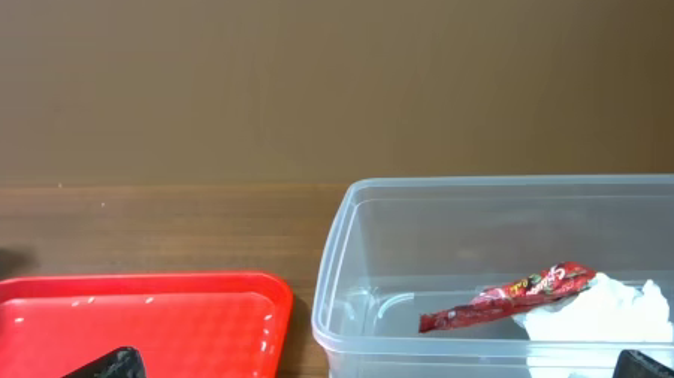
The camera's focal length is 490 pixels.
Pixel (11, 324) is at a depth of 416 mm.
The nearer to the camera, of pixel (516, 323) and pixel (102, 50), is pixel (516, 323).
The distance of pixel (11, 324) from pixel (115, 305) is about 80 mm.
